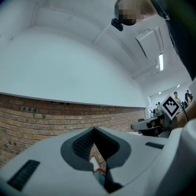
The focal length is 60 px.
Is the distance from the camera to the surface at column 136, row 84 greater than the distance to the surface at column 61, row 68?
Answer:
yes
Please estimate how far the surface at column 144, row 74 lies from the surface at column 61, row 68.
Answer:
The segment joining the surface at column 144, row 74 and the surface at column 61, row 68 has a length of 3.67 m.
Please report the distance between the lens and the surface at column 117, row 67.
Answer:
Relative to the camera, the surface at column 117, row 67 sits at a depth of 1.64 m.
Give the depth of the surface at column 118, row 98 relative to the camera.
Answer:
Seen from the camera, the surface at column 118, row 98 lies at a depth of 1.13 m.
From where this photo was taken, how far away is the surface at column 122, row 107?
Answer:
Seen from the camera, the surface at column 122, row 107 lies at a depth of 1.41 m.
